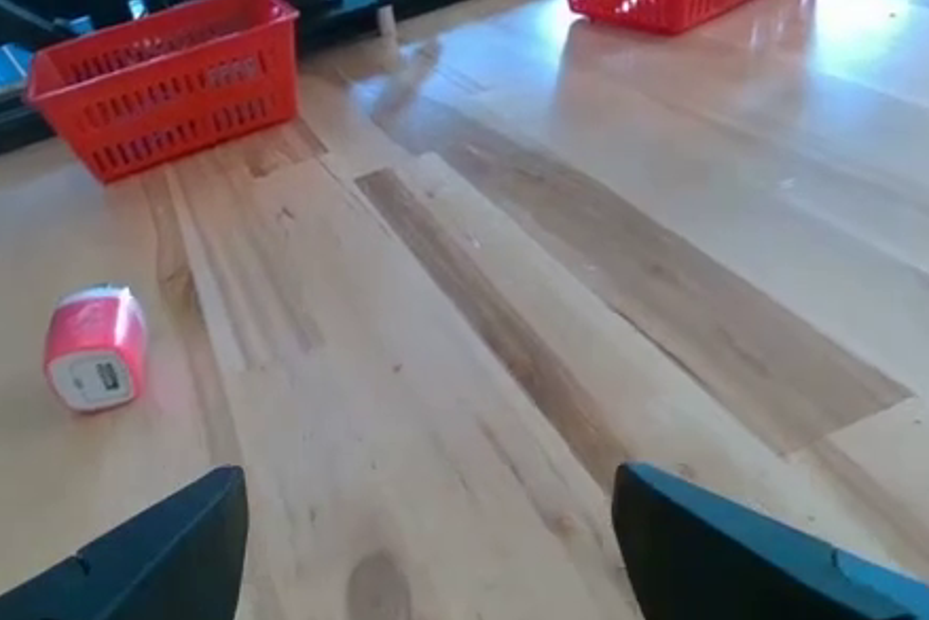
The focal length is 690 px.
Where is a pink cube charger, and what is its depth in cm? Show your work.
Pixel: (96, 337)
Opposite edges: (95, 286), (95, 409)
Size in the image = 409 - 286 = 123 px
Actual size ≈ 4.5 cm
Depth = focal length × actual size / size in the image = 690 × 4.5 / 123 = 25.2 cm
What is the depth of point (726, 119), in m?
0.31
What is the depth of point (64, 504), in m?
0.22
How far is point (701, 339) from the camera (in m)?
0.21
